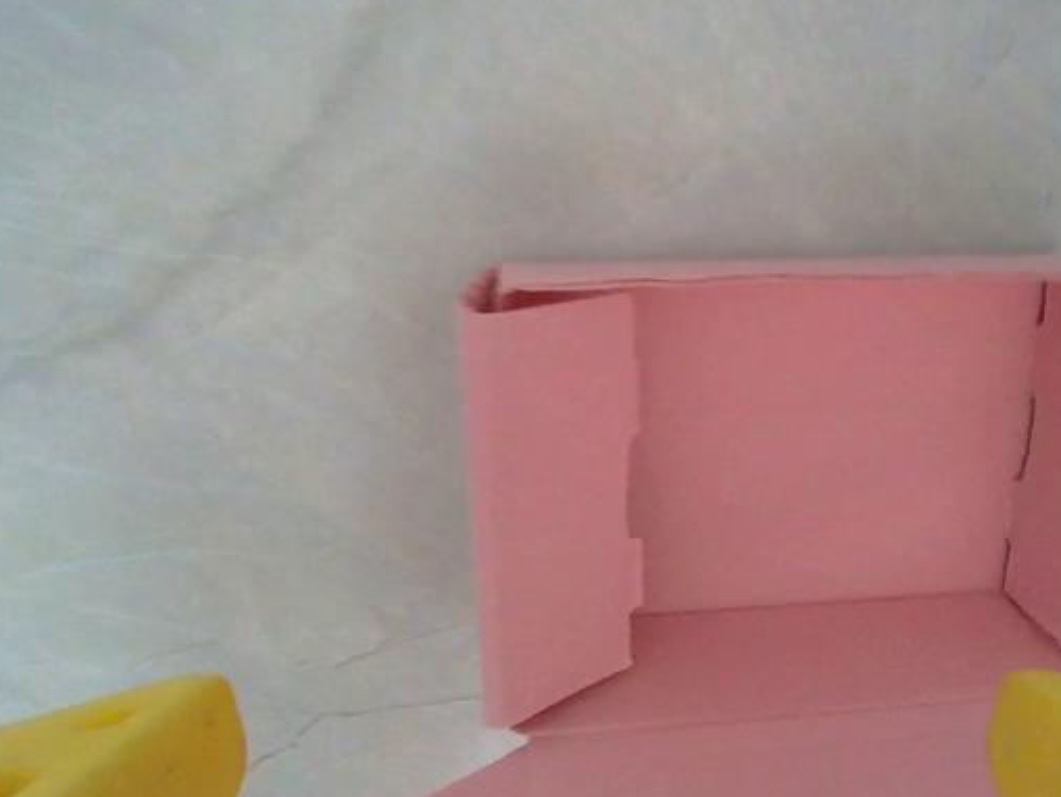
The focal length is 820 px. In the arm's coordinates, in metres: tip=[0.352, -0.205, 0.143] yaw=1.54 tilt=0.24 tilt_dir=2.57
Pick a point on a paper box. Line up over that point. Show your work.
Paper box: at (839, 447)
Where the gripper would land: (560, 473)
Error right in the picture ≈ 0.078 m
Error up in the picture ≈ -0.010 m (measured in the arm's xy plane; from this camera angle, the point appears above the landing spot)
Picture right, in the arm's axes = (cos(yaw), sin(yaw)) = (cos(1.54), sin(1.54)) = (0.031, 1.000)
Picture up, in the arm's axes = (-sin(yaw), cos(yaw)) = (-1.000, 0.031)
Move = error right × picture right + error up × picture up = 0.078 × (0.031, 1.000) + (-0.010) × (-1.000, 0.031) = (0.012, 0.078) m
New position = tip + move = (0.352, -0.205) + (0.012, 0.078) = (0.364, -0.127) m
Length of the move = √(0.012² + 0.078²) = 0.079 m
Lined up to begin with (within 0.02 m)? 0.079 ≥ 0.02, so no
